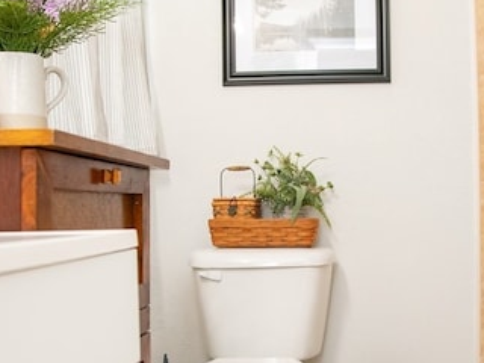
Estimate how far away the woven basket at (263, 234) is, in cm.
210.2
